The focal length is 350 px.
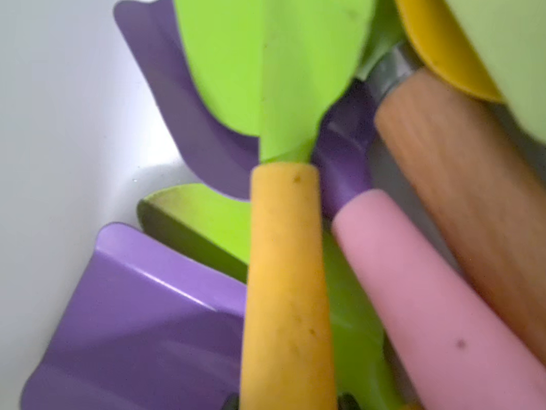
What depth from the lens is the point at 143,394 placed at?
122 millimetres

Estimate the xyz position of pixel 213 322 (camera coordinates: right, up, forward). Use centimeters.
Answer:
(-2.0, -3.7, 11.9)

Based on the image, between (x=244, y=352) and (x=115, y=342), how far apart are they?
73mm

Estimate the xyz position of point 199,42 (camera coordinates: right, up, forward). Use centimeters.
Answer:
(-2.0, 4.2, 9.8)

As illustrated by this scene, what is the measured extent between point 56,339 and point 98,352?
16mm

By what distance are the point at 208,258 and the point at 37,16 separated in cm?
8.4

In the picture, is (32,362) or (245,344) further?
(32,362)

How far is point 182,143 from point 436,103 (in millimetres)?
66

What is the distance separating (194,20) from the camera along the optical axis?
9.8 cm

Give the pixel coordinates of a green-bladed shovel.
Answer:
(284, 274)

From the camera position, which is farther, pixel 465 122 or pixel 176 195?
pixel 176 195

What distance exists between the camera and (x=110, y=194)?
5.19 inches

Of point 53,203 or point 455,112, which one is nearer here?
point 455,112

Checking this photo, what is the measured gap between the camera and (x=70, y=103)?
0.119 meters

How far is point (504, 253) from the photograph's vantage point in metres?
0.058

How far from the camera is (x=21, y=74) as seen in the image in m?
0.109

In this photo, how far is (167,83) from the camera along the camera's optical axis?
10.2 centimetres

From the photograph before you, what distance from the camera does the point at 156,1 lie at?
4.35 inches
